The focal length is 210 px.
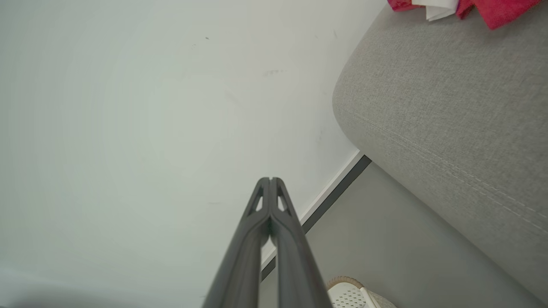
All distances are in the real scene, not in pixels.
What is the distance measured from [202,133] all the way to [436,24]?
51.9 cm

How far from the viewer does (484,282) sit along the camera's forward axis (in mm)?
348

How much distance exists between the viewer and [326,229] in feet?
2.472

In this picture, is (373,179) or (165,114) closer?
(165,114)

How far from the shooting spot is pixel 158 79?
49.8 centimetres

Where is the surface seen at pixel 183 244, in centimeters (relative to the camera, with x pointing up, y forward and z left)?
(-26.7, 74.4, 32.2)

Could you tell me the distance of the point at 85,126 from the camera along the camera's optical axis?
1.706 ft

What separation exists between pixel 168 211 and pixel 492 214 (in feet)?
2.406

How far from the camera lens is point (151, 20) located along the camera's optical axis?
441mm

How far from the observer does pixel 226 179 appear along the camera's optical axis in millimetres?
648

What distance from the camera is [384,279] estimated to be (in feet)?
1.651

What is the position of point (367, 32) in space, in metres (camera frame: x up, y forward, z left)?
(0.249, 0.367, -0.171)

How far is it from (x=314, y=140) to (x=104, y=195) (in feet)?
2.146

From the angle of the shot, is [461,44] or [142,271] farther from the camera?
[142,271]

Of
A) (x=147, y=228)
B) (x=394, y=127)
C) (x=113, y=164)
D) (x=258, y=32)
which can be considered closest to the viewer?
(x=394, y=127)

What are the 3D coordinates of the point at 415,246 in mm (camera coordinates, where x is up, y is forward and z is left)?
(-179, 478, -333)

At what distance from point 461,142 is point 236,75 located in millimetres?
477

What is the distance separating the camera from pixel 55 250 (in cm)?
68.3

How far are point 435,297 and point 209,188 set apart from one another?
61.5cm

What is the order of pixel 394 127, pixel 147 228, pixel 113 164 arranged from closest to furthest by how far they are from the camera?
pixel 394 127 < pixel 113 164 < pixel 147 228

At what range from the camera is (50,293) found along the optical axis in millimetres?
774

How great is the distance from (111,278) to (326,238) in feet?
2.714

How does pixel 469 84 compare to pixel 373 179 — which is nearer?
pixel 469 84
